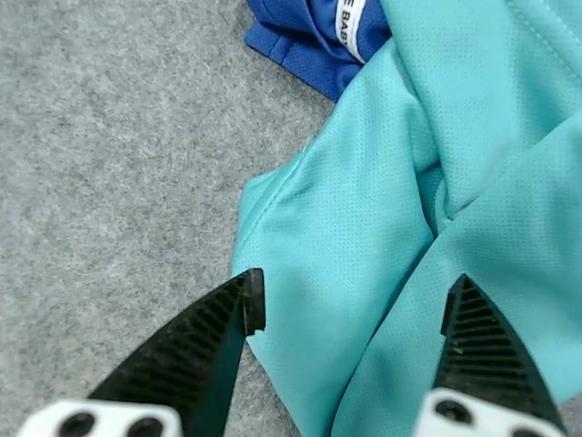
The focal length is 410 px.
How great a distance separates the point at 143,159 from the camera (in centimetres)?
16.5

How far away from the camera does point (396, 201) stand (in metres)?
0.141

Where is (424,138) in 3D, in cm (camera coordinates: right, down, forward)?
(4.8, -2.5, 13.8)

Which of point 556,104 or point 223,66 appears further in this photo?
point 223,66

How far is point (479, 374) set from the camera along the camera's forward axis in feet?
0.279

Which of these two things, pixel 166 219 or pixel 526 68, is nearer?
pixel 526 68

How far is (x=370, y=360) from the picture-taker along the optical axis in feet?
0.504

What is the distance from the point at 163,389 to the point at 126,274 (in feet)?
0.286

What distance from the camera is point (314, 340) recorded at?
0.487 ft

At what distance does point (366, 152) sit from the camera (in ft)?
0.459

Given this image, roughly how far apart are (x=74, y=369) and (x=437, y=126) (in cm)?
15.9

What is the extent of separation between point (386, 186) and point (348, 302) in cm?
4.3

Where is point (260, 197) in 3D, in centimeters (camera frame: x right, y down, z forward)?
(-0.7, -0.6, 15.4)

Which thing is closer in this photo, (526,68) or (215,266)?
(526,68)

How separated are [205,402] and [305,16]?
0.127m

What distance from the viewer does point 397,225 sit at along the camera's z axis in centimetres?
14.3

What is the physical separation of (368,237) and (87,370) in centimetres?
11.8

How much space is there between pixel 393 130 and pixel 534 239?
5.5cm

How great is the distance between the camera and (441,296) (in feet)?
0.472

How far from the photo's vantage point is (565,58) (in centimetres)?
12.5

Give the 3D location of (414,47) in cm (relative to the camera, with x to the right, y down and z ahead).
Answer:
(4.2, -5.2, 13.1)
